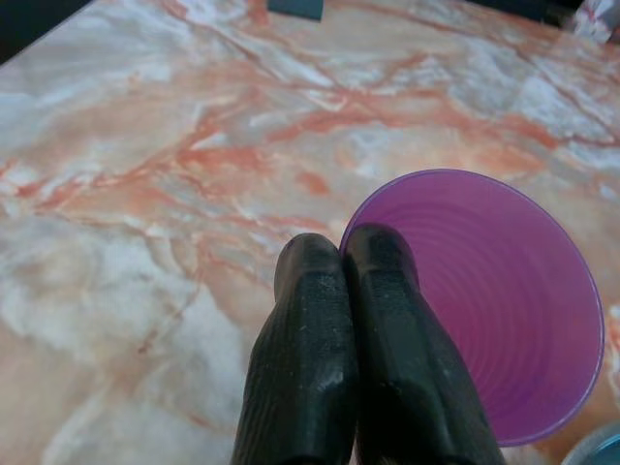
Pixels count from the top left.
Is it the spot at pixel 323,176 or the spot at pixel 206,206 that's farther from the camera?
spot at pixel 323,176

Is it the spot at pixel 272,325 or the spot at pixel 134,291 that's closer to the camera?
spot at pixel 272,325

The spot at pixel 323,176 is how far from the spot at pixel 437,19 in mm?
427

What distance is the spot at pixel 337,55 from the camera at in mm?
433

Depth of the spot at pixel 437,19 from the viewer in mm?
576

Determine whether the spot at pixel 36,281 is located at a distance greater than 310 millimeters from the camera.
no

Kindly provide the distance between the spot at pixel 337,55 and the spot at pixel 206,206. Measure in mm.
270

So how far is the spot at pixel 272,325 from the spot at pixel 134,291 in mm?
164

